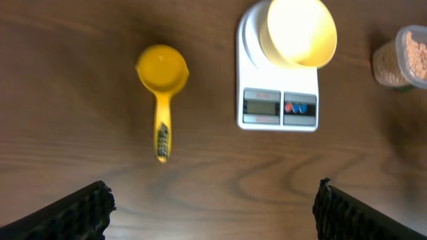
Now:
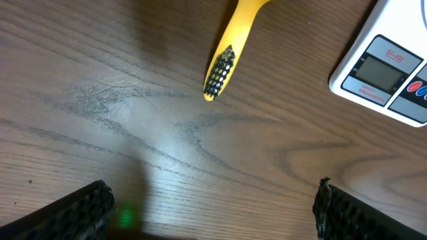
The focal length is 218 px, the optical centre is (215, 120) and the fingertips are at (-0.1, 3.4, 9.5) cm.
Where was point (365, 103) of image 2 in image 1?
[266, 127]
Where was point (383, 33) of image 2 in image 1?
[246, 86]
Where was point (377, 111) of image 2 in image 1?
[279, 129]
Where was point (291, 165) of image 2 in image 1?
[245, 191]
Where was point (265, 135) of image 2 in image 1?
[213, 174]
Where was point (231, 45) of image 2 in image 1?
[161, 121]
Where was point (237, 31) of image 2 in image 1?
[162, 112]
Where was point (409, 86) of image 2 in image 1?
[285, 107]
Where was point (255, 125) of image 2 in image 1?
[203, 169]
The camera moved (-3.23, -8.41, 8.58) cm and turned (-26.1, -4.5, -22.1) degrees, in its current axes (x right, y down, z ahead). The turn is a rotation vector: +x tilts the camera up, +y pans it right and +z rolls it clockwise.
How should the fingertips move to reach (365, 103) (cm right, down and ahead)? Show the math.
Match in image 1: (266, 127)
Lens distortion: small
Without the rotation = (266, 127) rotated by (26.1, 4.5, 22.1) degrees = (302, 49)
Parallax in x = 302 - 365 = -63 px
Pixels from centre = 302 - 215 = 87 px
Depth = (focal length * move right - pixels from centre * move ahead) / parallax = (218 * (-3.23) - 87 * 8.58) / (-63) = (-704.14 - 746.46) / (-63) = -1450.6 / (-63) = 23.0 cm
Right of the camera ≈ 16.1 cm
Down from the camera ≈ -1.8 cm
Offset = (right, down, depth) - fingertips = (16.1, -1.8, 23.0) - (-0.1, 3.4, 9.5) = (16.2, -5.2, 13.5) cm
Between the fingers? no
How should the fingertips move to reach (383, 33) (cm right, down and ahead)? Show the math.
Match in image 1: (246, 86)
Lens distortion: small
Without the rotation = (246, 86) rotated by (26.1, 4.5, 22.1) degrees = (306, -9)
Parallax in x = 306 - 383 = -77 px
Pixels from centre = 306 - 215 = 91 px
Depth = (focal length * move right - pixels from centre * move ahead) / parallax = (218 * (-3.23) - 91 * 8.58) / (-77) = (-704.14 - 780.78) / (-77) = -1484.92 / (-77) = 19.3 cm
Right of the camera ≈ 15.1 cm
Down from the camera ≈ -7.8 cm
Offset = (right, down, depth) - fingertips = (15.1, -7.8, 19.3) - (-0.1, 3.4, 9.5) = (15.2, -11.2, 9.8) cm
Between the fingers? no
